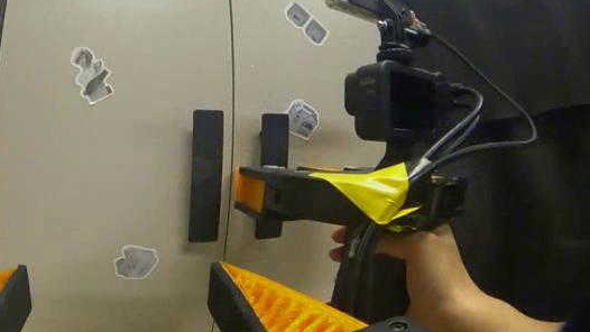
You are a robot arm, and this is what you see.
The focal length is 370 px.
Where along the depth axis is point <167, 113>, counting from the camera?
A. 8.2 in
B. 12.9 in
B
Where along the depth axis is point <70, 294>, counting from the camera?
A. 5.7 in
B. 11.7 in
B
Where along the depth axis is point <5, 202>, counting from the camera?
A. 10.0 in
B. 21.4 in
A
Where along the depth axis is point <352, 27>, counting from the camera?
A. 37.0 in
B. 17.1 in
B
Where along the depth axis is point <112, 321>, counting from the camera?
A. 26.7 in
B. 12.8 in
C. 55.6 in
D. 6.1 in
B
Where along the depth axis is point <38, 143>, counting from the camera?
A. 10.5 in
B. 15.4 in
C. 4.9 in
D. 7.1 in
A
